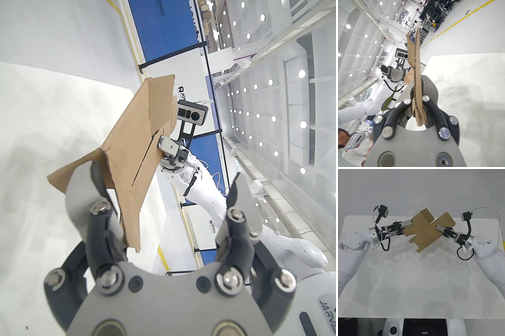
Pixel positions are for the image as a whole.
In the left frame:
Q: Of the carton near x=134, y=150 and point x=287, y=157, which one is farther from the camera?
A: point x=287, y=157
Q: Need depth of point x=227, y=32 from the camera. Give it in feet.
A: 16.4 ft
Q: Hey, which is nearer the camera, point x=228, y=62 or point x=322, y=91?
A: point x=322, y=91
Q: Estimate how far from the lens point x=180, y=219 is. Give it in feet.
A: 11.0 ft
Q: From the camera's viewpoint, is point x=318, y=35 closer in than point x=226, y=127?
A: yes
